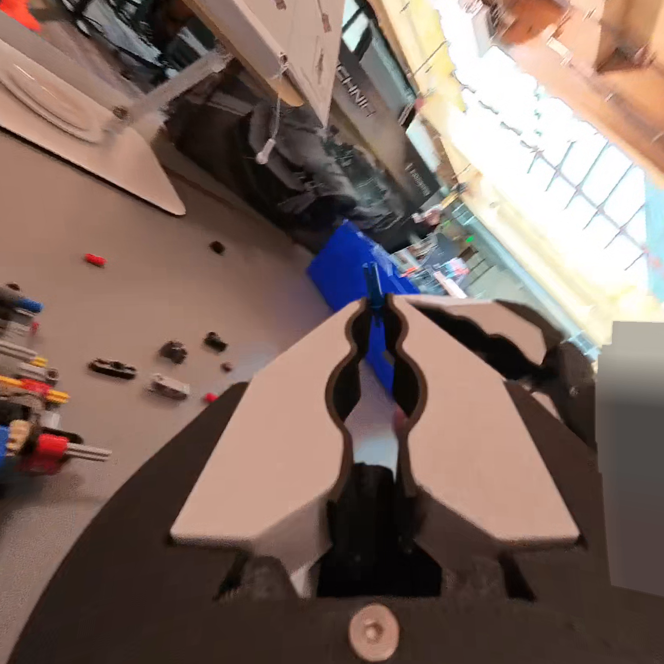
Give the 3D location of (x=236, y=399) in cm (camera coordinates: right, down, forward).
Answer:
(-1.9, 1.5, 9.2)

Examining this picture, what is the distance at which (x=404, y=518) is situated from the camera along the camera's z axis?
7.6cm

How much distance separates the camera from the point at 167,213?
431mm

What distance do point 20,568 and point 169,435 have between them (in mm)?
89

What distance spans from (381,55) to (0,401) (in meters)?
0.916

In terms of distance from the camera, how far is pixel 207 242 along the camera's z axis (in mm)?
454

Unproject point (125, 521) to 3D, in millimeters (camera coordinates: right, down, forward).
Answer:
(-32, 30, 69)

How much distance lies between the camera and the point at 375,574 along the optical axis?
191mm

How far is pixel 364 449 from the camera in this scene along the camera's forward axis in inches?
15.40

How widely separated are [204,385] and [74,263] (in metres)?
0.106

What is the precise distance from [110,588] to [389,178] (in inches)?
29.35

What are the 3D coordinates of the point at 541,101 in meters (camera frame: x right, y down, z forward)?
(2.550, -2.751, 4.794)

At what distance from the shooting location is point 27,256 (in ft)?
0.824

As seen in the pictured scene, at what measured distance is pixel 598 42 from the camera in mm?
3560

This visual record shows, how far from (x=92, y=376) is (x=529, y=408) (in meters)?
0.213

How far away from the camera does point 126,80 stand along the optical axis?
3.514 m

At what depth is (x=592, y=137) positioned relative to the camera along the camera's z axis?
14.941 feet

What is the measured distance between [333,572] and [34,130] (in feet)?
1.232
